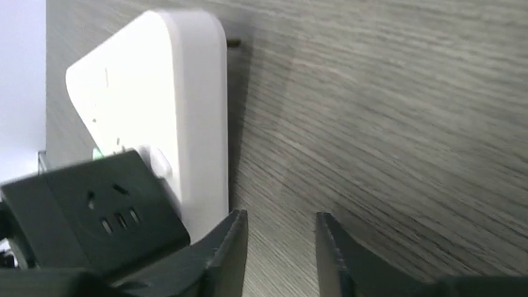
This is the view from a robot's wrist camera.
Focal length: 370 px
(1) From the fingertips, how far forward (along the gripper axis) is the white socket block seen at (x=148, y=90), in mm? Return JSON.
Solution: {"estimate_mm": 59}
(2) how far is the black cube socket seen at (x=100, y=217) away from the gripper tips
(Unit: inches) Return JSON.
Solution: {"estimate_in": 3.1}
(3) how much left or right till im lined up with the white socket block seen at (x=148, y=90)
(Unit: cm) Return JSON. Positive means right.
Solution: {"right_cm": -6.3}
